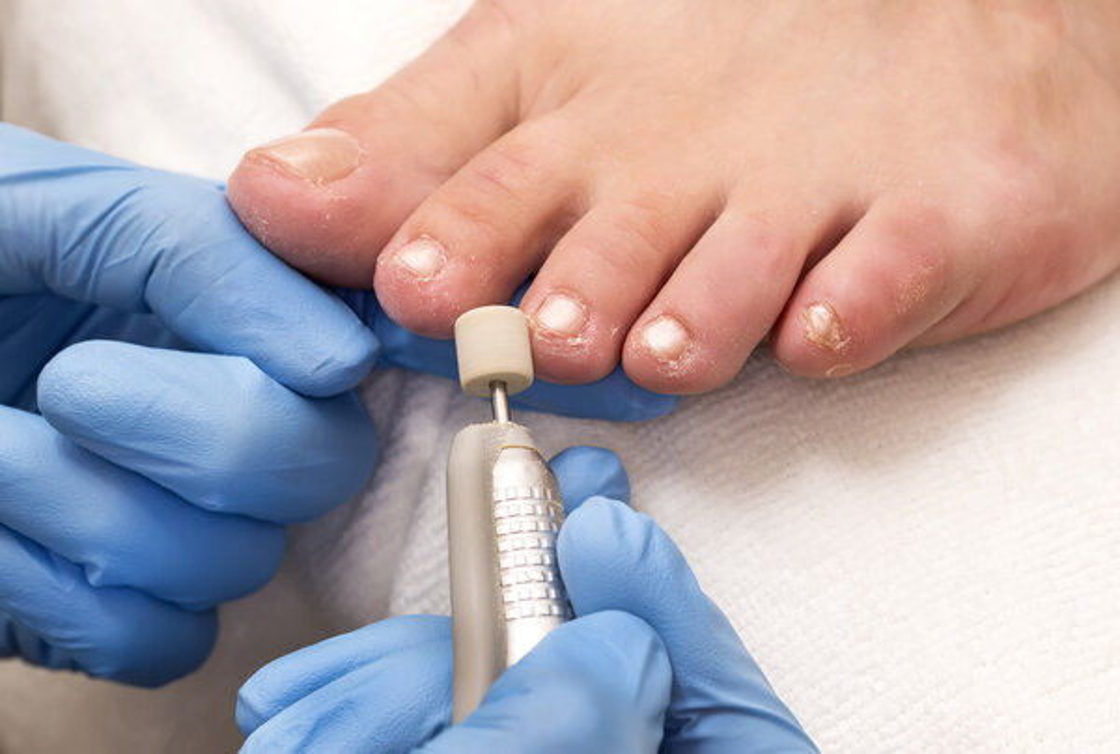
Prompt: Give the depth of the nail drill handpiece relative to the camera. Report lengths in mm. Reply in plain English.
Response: The camera depth at the nail drill handpiece is 223 millimeters.

